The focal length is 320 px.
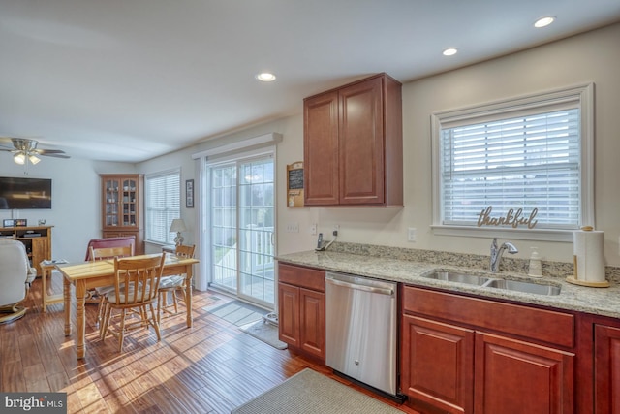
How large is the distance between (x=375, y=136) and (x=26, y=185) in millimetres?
6907

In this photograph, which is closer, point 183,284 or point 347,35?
point 347,35

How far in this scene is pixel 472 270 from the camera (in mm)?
2318

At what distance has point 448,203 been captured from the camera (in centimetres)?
259

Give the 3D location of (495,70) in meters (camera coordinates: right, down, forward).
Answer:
(1.36, -1.00, 2.33)

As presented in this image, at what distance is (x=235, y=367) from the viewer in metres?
2.68

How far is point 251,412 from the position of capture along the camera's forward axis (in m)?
2.10

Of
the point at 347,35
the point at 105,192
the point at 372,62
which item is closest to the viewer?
the point at 347,35

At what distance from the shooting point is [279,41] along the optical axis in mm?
2062

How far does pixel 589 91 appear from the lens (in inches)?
78.0

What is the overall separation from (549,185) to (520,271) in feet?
2.03

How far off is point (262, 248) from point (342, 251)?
1.36 metres

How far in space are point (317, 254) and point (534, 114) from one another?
6.77 feet

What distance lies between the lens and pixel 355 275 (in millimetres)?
2359

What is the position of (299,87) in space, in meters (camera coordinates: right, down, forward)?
(-0.09, -1.08, 2.86)

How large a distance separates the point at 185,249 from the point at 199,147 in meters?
1.96

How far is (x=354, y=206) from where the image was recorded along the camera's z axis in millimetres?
2762

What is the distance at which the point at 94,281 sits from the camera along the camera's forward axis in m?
2.96

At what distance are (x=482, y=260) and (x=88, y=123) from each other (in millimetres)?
4602

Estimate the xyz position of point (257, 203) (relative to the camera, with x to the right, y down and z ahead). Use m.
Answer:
(-0.71, -0.05, 4.23)

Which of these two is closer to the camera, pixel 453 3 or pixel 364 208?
pixel 453 3

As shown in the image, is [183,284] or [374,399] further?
[183,284]

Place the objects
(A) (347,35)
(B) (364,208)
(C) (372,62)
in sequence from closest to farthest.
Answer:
1. (A) (347,35)
2. (C) (372,62)
3. (B) (364,208)
